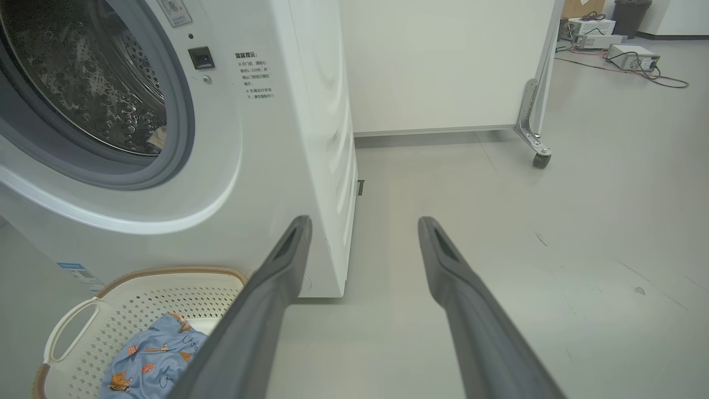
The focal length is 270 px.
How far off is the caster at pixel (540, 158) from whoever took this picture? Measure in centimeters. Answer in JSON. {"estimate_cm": 78.0}
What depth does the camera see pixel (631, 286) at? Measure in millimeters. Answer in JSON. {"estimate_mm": 476}
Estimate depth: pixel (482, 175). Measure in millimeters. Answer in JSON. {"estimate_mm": 790}
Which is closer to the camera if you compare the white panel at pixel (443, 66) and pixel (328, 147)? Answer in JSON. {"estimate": "pixel (328, 147)"}
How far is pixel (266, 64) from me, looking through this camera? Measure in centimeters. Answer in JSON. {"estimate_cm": 25.3}
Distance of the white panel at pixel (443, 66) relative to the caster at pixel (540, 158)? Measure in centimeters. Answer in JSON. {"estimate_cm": 39.1}
